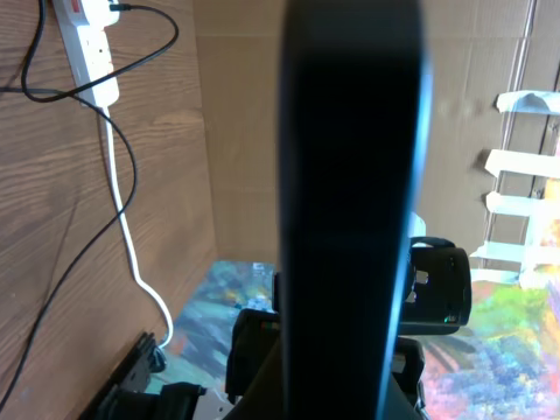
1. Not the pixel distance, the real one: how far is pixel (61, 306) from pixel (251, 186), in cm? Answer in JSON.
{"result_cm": 58.2}
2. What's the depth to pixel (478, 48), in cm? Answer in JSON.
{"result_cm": 80.9}
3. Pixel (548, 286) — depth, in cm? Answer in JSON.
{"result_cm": 98.9}
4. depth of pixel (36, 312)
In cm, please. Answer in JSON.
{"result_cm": 48.0}
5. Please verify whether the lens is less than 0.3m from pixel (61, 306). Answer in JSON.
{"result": false}
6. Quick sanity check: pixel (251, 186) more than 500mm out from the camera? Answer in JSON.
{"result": true}
